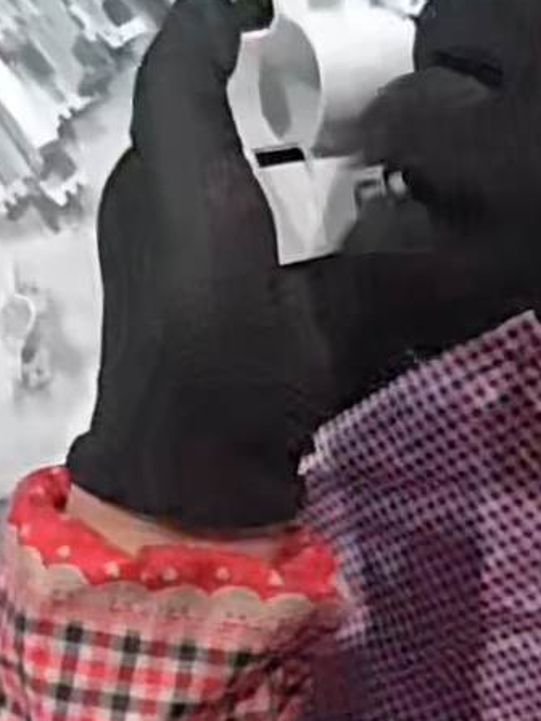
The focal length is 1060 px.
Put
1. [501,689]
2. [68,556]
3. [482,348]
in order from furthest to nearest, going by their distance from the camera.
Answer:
[501,689] > [482,348] > [68,556]

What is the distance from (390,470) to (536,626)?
2.96 inches

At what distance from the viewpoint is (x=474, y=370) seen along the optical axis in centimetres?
35.2

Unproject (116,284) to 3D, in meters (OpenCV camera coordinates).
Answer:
(-0.038, -0.019, 0.265)

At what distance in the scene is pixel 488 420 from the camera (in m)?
0.356

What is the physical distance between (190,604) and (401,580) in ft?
0.536

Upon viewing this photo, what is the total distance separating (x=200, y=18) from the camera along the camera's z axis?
0.267 m

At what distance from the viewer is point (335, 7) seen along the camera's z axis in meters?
0.288

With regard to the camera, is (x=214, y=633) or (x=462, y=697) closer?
(x=214, y=633)

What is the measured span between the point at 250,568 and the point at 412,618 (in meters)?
0.165

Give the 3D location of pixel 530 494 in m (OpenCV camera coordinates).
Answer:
(0.087, 0.046, 0.360)

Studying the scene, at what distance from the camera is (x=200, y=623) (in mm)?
248

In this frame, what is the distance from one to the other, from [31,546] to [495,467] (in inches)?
6.89

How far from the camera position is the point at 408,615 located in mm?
398

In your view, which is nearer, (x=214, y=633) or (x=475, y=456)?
(x=214, y=633)

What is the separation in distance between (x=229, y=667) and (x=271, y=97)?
0.497 feet

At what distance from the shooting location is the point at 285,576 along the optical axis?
25.6cm

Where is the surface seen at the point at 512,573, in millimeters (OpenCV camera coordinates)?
(85, 75, 372)

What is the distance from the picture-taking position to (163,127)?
0.265 m

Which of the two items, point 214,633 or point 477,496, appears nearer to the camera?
point 214,633

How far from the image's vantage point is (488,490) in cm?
36.6

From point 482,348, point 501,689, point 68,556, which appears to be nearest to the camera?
point 68,556
